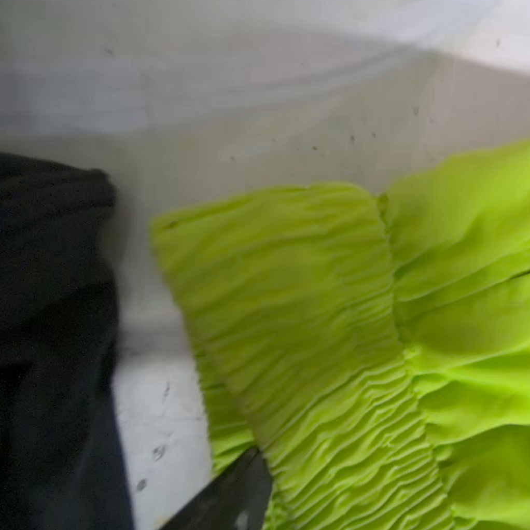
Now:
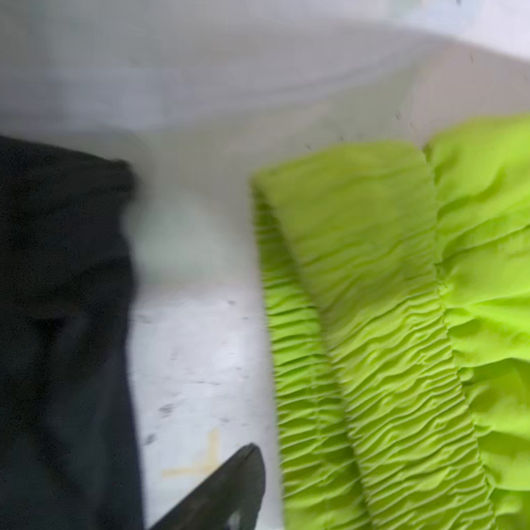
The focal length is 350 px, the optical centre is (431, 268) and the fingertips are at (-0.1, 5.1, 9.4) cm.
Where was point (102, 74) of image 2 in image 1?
[73, 73]
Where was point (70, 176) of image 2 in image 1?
[28, 194]
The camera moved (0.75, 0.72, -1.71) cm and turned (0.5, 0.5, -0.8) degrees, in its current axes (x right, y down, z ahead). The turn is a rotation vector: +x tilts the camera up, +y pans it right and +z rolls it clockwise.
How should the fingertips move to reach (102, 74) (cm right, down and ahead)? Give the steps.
Same point in image 1: (73, 73)
Lens distortion: small
With the camera's turn undone = (73, 73) rotated by (-0.5, -0.5, 0.8) degrees = (71, 70)
Shift in x = 71 - 102 = -31 px
Pixels from centre = 71 - 431 = -360 px
Depth = (focal length × move right - pixels from centre × move ahead) / shift = (350 × 0.75 - (-360) × (-1.71)) / (-31) = (262.5 - 615.6) / (-31) = -353.1 / (-31) = 11.4 cm
Right of the camera ≈ -10.7 cm
Down from the camera ≈ -5.9 cm
Offset = (right, down, depth) - fingertips = (-10.7, -5.9, 11.4) - (-0.1, 5.1, 9.4) = (-10.6, -11.0, 2.0) cm
If I closed now, would that point be between the fingertips? no
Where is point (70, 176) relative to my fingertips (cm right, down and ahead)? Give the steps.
Same point in image 1: (28, 194)
Lens distortion: small
With the camera's turn undone = (28, 194) rotated by (-0.5, -0.5, 0.8) degrees = (23, 191)
Shift in x = 23 - 70 = -47 px
Pixels from centre = 23 - 431 = -408 px
Depth = (focal length × move right - pixels from centre × move ahead) / shift = (350 × 0.75 - (-408) × (-1.71)) / (-47) = (262.5 - 697.68) / (-47) = -435.18 / (-47) = 9.3 cm
Right of the camera = (x - centre x) × depth / focal length = (70 - 431) × 9.3 / 350 = -9.6 cm
Down from the camera = (y - centre y) × depth / focal length = (176 - 268) × 9.3 / 350 = -2.4 cm
Offset = (right, down, depth) - fingertips = (-9.6, -2.4, 9.3) - (-0.1, 5.1, 9.4) = (-9.5, -7.5, -0.1) cm
If I closed now, would that point be between the fingertips? no
